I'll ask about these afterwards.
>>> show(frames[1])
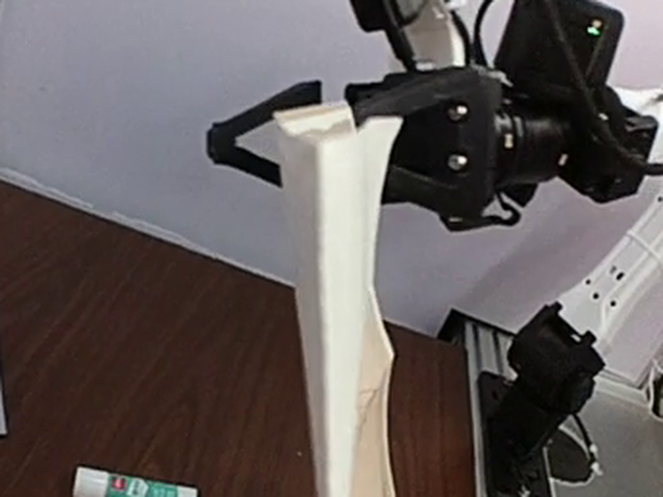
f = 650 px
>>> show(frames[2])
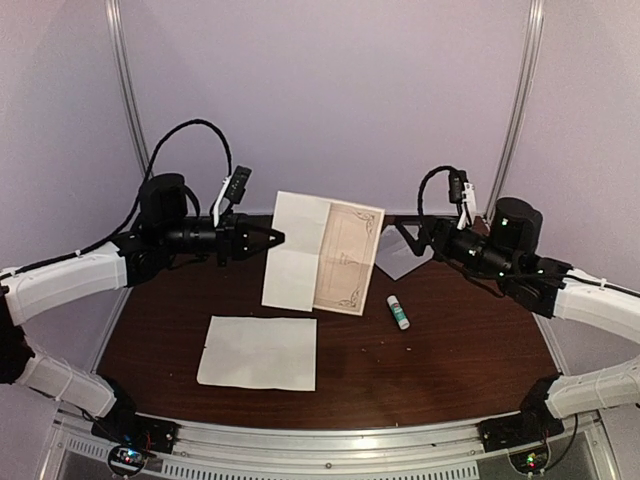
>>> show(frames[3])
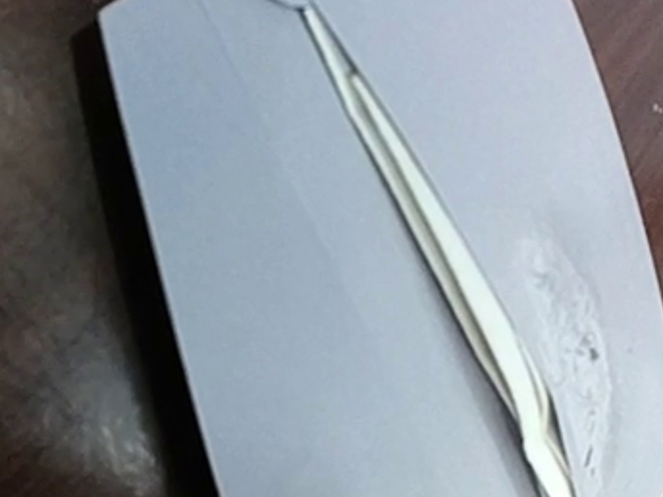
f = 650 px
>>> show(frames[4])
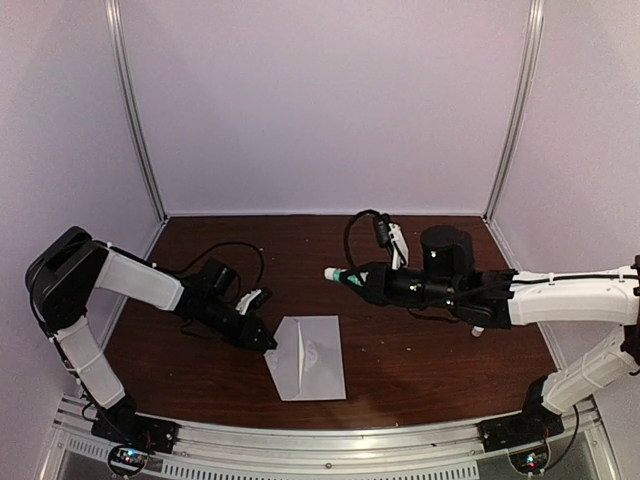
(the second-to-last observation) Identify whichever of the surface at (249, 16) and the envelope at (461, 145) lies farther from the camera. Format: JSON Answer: {"answer": "envelope at (461, 145)"}
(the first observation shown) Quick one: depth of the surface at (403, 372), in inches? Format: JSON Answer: {"answer_in": 27.6}
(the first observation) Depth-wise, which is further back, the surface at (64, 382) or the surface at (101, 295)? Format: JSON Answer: {"answer": "surface at (101, 295)"}
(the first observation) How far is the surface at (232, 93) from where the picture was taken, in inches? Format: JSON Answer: {"answer_in": 29.7}
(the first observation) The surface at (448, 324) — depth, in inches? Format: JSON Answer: {"answer_in": 33.5}
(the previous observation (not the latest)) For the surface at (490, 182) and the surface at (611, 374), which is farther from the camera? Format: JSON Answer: {"answer": "surface at (611, 374)"}
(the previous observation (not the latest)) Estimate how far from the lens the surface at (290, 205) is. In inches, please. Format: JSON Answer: {"answer_in": 3.8}
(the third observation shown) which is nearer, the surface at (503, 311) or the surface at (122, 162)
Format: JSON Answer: {"answer": "surface at (122, 162)"}
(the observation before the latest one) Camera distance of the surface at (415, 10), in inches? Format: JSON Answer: {"answer_in": 4.6}
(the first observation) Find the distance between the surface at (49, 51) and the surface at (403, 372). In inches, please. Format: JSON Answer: {"answer_in": 23.3}
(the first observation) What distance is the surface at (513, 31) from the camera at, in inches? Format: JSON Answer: {"answer_in": 13.5}
